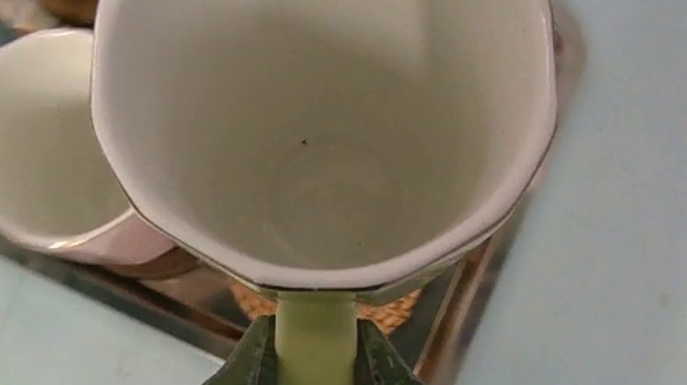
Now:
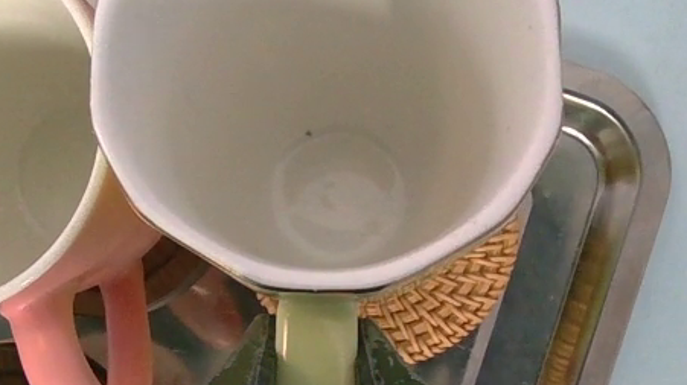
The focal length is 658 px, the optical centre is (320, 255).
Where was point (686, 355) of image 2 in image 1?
[591, 175]
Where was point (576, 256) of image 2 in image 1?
hidden
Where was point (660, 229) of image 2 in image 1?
[579, 97]
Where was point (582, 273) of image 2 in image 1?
hidden
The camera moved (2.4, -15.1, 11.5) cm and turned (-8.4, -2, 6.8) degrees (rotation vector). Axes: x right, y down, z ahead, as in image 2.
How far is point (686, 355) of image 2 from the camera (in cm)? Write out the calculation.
Same point in image 1: (591, 175)
Lens distortion: small
Corrected for the turn = (591, 175) rotated by (8.4, 2, -6.8) degrees = (610, 38)
Parallax in y = 38 − 355 = -317 px
Pixels from centre = 38 − 255 = -217 px
Depth = (focal length × move down − pixels from centre × move ahead) / parallax = (658 × (-15.1) − (-217) × 11.5) / (-317) = (-9935.8 − (-2495.5)) / (-317) = -7440.3 / (-317) = 23.5 cm
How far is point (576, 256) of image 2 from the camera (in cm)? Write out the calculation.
Same point in image 1: hidden, so can't triangulate
Estimated depth ≈ 23.3 cm
